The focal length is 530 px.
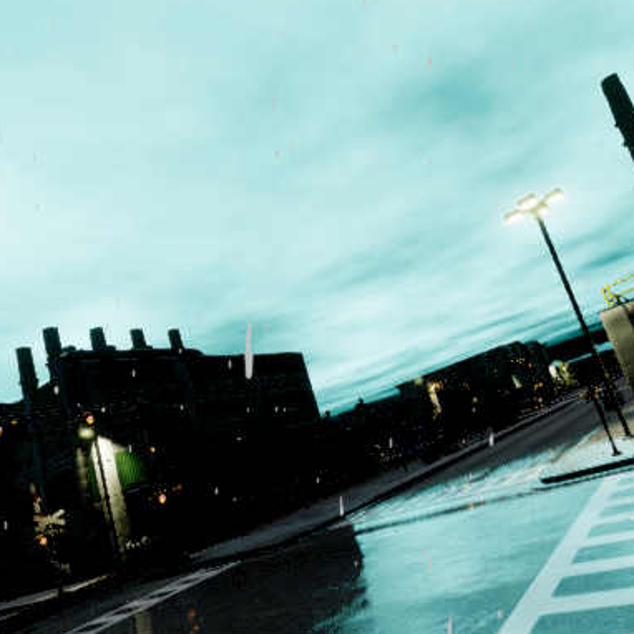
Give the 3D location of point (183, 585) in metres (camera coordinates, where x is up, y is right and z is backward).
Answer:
(-11.21, -5.39, -22.77)

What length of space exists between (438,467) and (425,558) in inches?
918

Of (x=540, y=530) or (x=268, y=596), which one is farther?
(x=268, y=596)

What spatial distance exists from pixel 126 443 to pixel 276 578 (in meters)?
27.4

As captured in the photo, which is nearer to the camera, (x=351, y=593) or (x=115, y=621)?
(x=351, y=593)

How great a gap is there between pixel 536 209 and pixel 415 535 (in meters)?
13.7

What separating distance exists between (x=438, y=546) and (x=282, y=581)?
5327 millimetres

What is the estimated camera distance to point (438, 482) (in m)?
28.4

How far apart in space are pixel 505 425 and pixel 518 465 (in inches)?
1524

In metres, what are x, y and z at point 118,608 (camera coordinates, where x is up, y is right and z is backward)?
(-11.89, -7.87, -22.53)

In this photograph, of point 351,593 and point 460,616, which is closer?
point 460,616

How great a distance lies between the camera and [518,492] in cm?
1729

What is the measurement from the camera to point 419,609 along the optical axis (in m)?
9.33

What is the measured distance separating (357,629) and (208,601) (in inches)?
368

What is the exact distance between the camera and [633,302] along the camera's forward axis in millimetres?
19603

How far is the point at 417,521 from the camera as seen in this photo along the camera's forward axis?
60.2 feet

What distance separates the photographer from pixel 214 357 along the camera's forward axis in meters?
51.1

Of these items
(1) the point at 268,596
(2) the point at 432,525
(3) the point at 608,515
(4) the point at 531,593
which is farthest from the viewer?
(2) the point at 432,525

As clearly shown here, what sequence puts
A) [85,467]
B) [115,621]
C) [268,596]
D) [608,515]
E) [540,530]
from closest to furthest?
[608,515] → [540,530] → [268,596] → [115,621] → [85,467]

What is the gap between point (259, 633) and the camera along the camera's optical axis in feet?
37.9

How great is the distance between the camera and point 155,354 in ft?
155

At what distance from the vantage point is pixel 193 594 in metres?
19.4

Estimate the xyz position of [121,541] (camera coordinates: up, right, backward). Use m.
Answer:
(-15.52, -13.06, -38.08)
